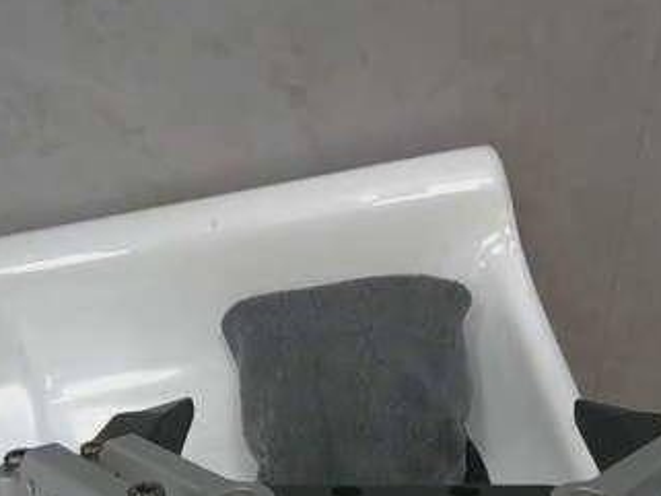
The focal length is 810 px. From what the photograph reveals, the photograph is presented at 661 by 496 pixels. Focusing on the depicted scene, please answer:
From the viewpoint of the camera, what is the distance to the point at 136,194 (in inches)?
13.34

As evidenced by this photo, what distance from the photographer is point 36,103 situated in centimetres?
29.9

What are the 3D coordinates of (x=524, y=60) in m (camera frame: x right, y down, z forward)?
(0.079, -0.077, 0.323)

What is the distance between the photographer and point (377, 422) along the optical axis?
10.94 inches

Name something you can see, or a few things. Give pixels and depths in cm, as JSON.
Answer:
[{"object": "dark grey towel", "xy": [351, 371], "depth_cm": 29.1}]

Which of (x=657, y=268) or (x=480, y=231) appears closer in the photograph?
(x=480, y=231)

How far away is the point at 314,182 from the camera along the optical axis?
13.65 inches

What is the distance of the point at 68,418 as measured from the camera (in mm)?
346

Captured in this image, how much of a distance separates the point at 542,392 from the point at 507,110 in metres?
0.122

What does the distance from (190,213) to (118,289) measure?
0.044 metres

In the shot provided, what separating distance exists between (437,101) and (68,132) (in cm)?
14.8

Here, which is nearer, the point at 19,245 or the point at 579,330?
the point at 19,245

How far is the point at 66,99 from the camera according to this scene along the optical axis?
0.300m

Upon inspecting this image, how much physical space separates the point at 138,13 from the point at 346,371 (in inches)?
5.80

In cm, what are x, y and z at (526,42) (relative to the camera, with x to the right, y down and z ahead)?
(7.8, -8.3, 31.7)

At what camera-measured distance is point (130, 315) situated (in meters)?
0.344

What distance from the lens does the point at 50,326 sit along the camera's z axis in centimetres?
34.2
